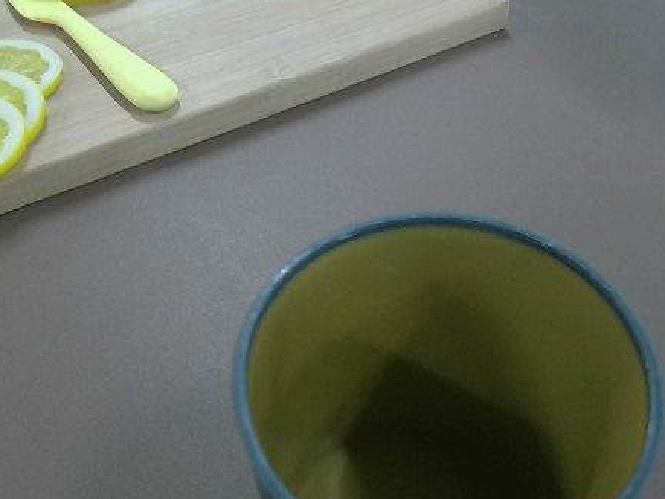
1. Distance between the point at (121, 310) and the point at (118, 441) please
I need it in cm. Round it. Format: JSON
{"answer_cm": 5}
2. Estimate the distance from the camera to the point at (177, 359). I need it in cm. Round it. Format: JSON
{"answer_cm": 25}
3. Tell me the depth offset from the point at (118, 441) to the point at (406, 191). I need it in cm. Round it. Format: JSON
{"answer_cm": 8}
4. Check whether the distance from the camera to the point at (80, 473) is below 40cm. Format: JSON
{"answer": true}
5. What's the depth of the point at (41, 241) in this frame in cm? Round it. Format: JSON
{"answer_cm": 29}
6. What's the z-distance of the point at (121, 310) from the camera in cm? Round it. Format: JSON
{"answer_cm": 27}
